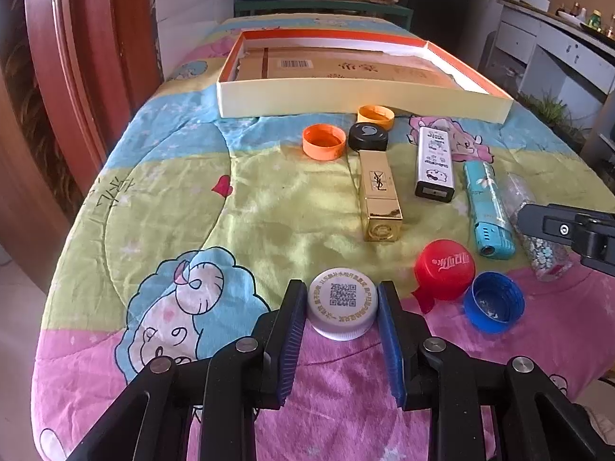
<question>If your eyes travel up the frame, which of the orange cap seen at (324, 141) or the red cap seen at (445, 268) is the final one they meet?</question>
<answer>the orange cap</answer>
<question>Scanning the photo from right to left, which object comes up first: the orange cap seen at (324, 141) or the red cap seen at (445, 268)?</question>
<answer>the red cap</answer>
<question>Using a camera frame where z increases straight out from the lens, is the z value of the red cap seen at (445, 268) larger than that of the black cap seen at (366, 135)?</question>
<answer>no</answer>
